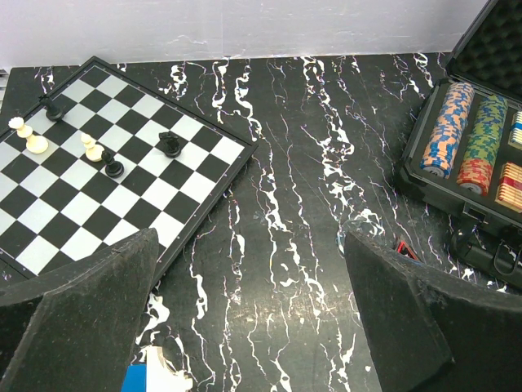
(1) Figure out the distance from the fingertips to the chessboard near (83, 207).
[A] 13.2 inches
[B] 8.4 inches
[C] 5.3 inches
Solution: [A] 13.2 inches
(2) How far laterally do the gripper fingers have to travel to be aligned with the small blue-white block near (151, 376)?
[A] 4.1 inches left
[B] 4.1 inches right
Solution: [A] 4.1 inches left
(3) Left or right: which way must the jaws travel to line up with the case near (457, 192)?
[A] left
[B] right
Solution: [B] right
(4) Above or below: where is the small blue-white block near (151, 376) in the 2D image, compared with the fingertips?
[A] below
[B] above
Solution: [A] below
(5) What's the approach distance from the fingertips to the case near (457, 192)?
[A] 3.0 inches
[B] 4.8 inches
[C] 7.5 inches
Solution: [C] 7.5 inches
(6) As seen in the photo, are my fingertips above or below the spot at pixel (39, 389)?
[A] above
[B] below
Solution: [A] above
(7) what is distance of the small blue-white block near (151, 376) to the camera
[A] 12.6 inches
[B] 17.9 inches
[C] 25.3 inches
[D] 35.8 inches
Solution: [A] 12.6 inches
